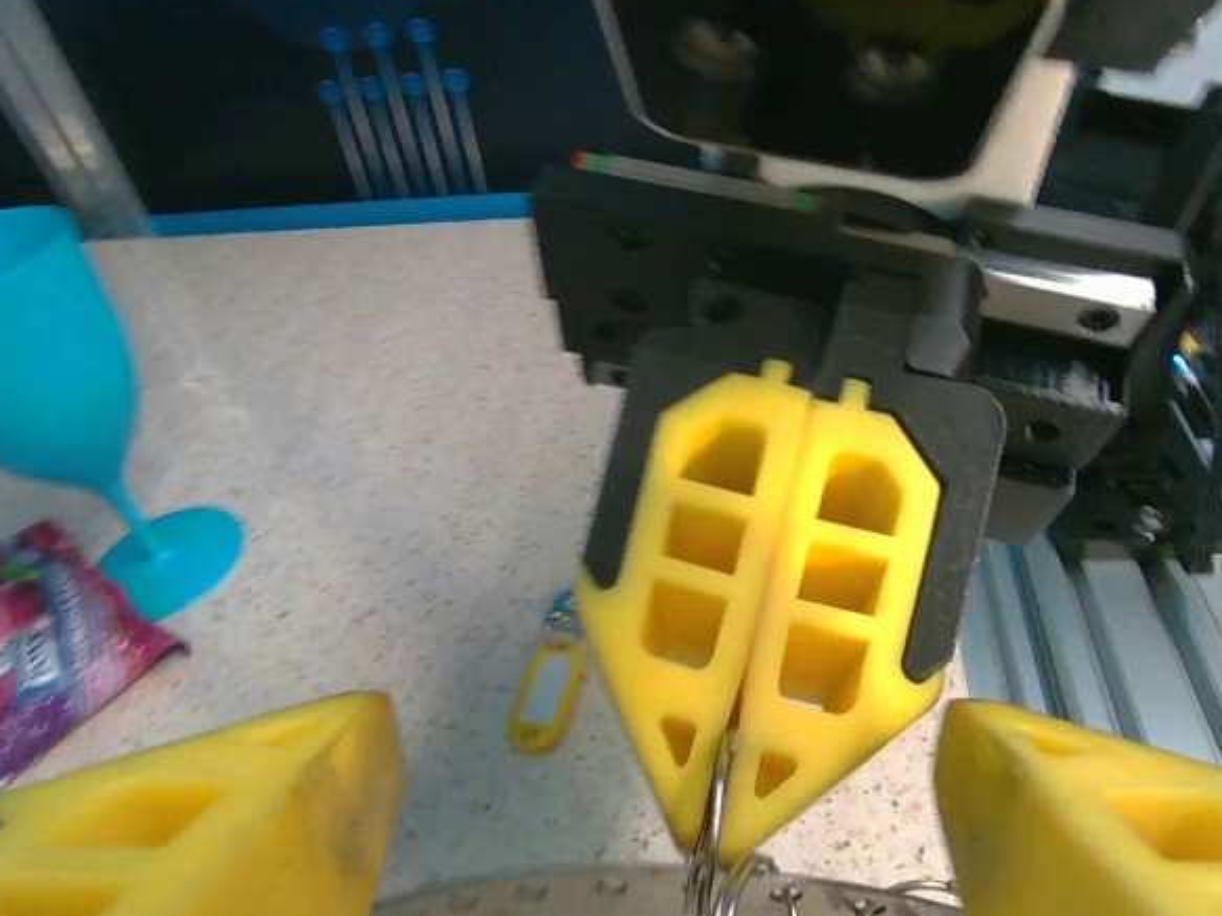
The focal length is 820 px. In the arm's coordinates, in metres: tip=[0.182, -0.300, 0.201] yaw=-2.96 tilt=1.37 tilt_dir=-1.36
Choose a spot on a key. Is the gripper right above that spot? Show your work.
Key: at (546, 692)
Where the gripper would land: (678, 804)
Gap right in the image ≈ -0.069 m
Gap up in the image ≈ 0.134 m
Image right, in the arm's axes = (cos(yaw), sin(yaw)) = (cos(-2.96), sin(-2.96)) = (-0.984, -0.181)
Image up, in the arm's axes = (-sin(yaw), cos(yaw)) = (0.181, -0.984)
Move = gap right × image right + gap up × image up = -0.069 × (-0.984, -0.181) + 0.134 × (0.181, -0.984) = (0.092, -0.119) m
New position = tip + move = (0.182, -0.300) + (0.092, -0.119) = (0.274, -0.419) m
Distance to move = √(0.092² + (-0.119)²) = 0.150 m
Lined up (within 0.02 m)? 0.150 ≥ 0.02, so no
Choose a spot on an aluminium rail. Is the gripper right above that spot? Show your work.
Aluminium rail: at (1158, 675)
Where the gripper would land: (678, 804)
Gap right in the image ≈ 0.157 m
Gap up in the image ≈ 0.128 m
Image right, in the arm's axes = (cos(yaw), sin(yaw)) = (cos(-2.96), sin(-2.96)) = (-0.984, -0.181)
Image up, in the arm's axes = (-sin(yaw), cos(yaw)) = (0.181, -0.984)
Move = gap right × image right + gap up × image up = 0.157 × (-0.984, -0.181) + 0.128 × (0.181, -0.984) = (-0.131, -0.154) m
New position = tip + move = (0.182, -0.300) + (-0.131, -0.154) = (0.051, -0.454) m
Distance to move = √((-0.131)² + (-0.154)²) = 0.202 m
Lined up (within 0.02 m)? 0.202 ≥ 0.02, so no
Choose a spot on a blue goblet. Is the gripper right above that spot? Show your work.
Blue goblet: at (57, 390)
Where the gripper would land: (678, 804)
Gap right in the image ≈ -0.236 m
Gap up in the image ≈ 0.190 m
Image right, in the arm's axes = (cos(yaw), sin(yaw)) = (cos(-2.96), sin(-2.96)) = (-0.984, -0.181)
Image up, in the arm's axes = (-sin(yaw), cos(yaw)) = (0.181, -0.984)
Move = gap right × image right + gap up × image up = -0.236 × (-0.984, -0.181) + 0.190 × (0.181, -0.984) = (0.267, -0.144) m
New position = tip + move = (0.182, -0.300) + (0.267, -0.144) = (0.449, -0.444) m
Distance to move = √(0.267² + (-0.144)²) = 0.303 m
Lined up (within 0.02 m)? 0.303 ≥ 0.02, so no
